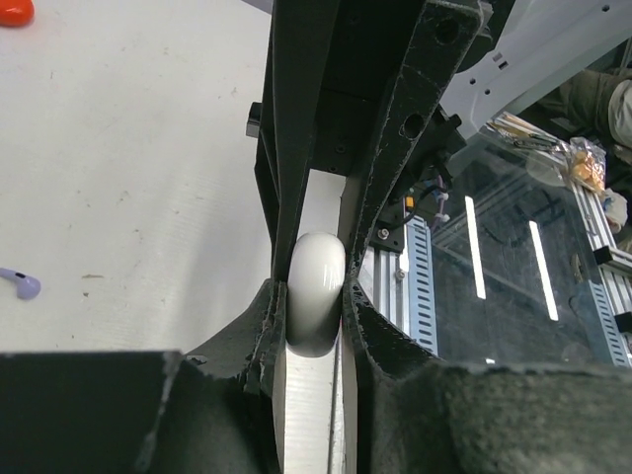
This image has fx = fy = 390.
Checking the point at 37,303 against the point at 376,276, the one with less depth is the point at 37,303.
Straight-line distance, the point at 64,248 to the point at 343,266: 29.1 cm.
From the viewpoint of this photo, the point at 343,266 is 14.2 cm away.
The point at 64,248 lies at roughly 32.7 cm from the camera.
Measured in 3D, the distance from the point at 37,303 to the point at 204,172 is 19.9 cm.
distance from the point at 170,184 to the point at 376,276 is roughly 25.1 cm
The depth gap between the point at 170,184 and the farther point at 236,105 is 8.9 cm.
